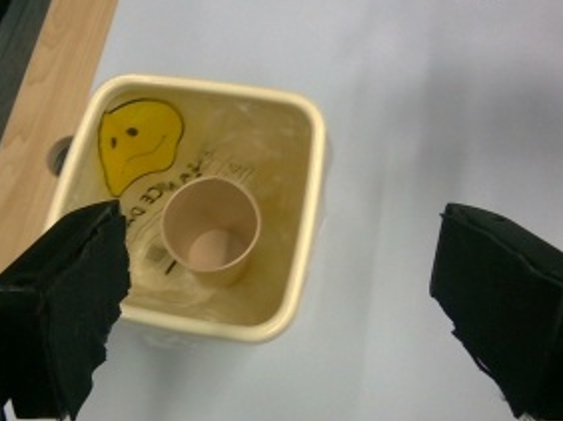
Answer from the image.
**Question:** Planning a pinch grasp: is the yellow smiley seen at (140,128) narrower than the 10 centimetres finger gap? (yes/no)
**Answer:** Yes.

**Question:** Which is closer to the camera if you compare the yellow smiley seen at (140,128) and the paper cup seen at (212,212)?
**Answer:** The yellow smiley.

